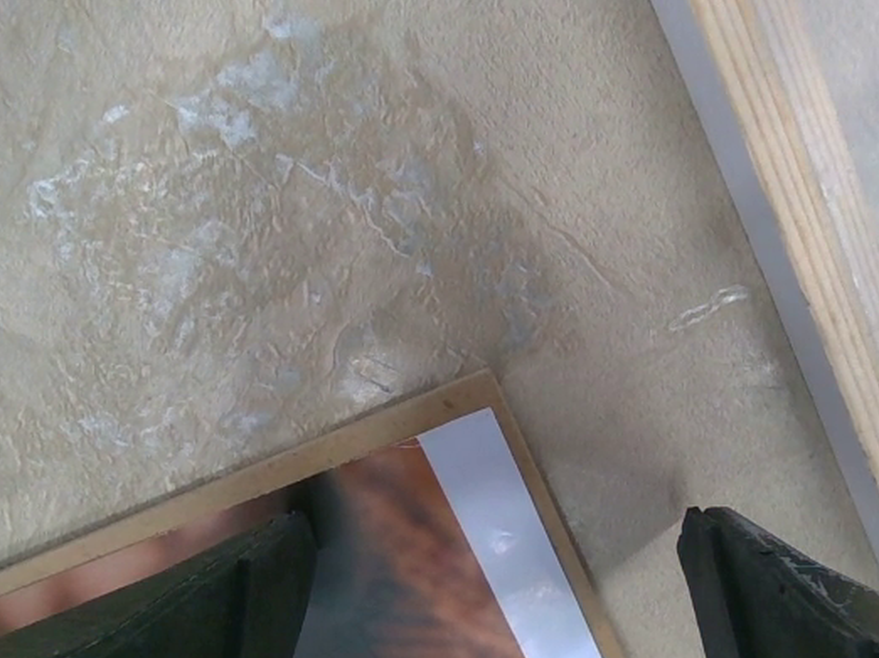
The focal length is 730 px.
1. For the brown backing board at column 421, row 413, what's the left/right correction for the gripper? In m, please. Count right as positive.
-0.016
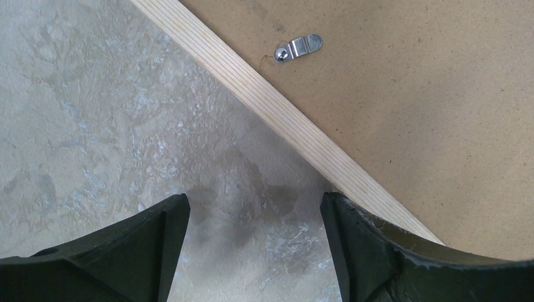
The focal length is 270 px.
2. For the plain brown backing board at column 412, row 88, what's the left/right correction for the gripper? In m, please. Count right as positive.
0.081
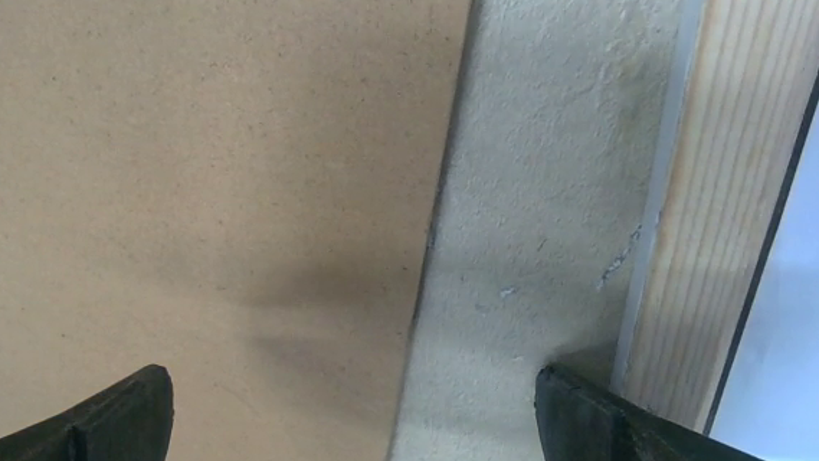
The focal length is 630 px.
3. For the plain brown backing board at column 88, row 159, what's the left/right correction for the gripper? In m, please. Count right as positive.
-0.069
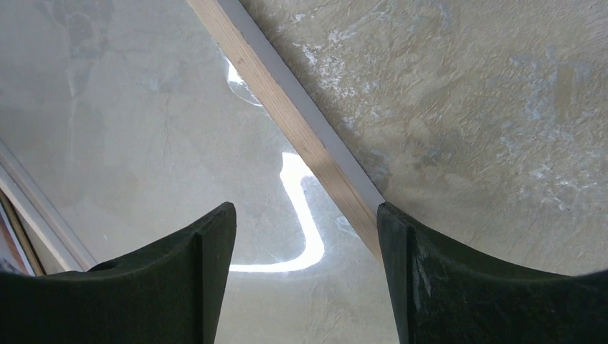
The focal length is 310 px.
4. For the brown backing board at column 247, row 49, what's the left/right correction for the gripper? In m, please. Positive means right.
-0.028
